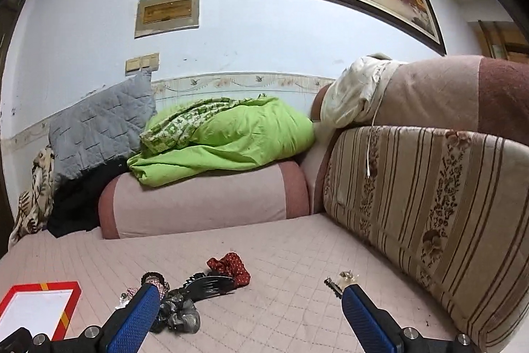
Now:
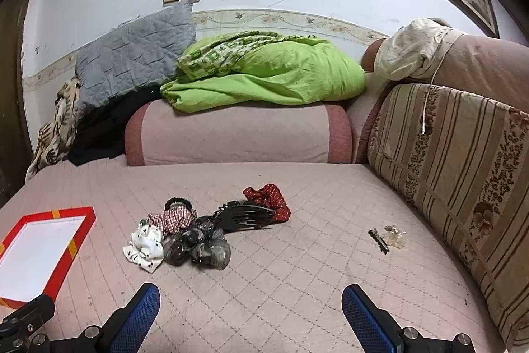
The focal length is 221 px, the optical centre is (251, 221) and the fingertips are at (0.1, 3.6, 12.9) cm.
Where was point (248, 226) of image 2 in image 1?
[214, 293]
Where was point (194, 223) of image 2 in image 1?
[167, 295]
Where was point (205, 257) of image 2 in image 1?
[179, 324]
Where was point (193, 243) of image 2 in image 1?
[167, 314]
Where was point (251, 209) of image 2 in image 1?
[214, 278]
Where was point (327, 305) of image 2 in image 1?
[286, 352]
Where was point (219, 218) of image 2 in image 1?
[188, 290]
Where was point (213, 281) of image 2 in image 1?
[188, 343]
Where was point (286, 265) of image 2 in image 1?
[249, 323]
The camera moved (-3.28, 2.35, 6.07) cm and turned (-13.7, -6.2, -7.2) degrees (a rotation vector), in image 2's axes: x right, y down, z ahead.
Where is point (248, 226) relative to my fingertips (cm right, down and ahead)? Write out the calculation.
Match in image 1: (214, 293)
Lens distortion: too large to triangulate
Estimated depth ≈ 38.6 cm
Right of the camera = (x - centre x) · depth / focal length = (248 - 251) · 38.6 / 221 = -0.5 cm
Down from the camera = (y - centre y) · depth / focal length = (226 - 221) · 38.6 / 221 = 0.9 cm
Offset = (right, down, depth) - fingertips = (-0.5, 0.9, 38.6) - (0.1, 3.6, 12.9) = (-0.6, -2.7, 25.7) cm
Is that point where the fingertips would close? no
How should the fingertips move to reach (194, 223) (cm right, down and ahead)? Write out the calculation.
Match in image 1: (167, 295)
Lens distortion: too large to triangulate
Estimated depth ≈ 35.7 cm
Right of the camera ≈ -9.4 cm
Down from the camera ≈ 0.3 cm
Offset = (right, down, depth) - fingertips = (-9.4, 0.3, 35.7) - (0.1, 3.6, 12.9) = (-9.5, -3.3, 22.8) cm
Is that point where the fingertips would close? no
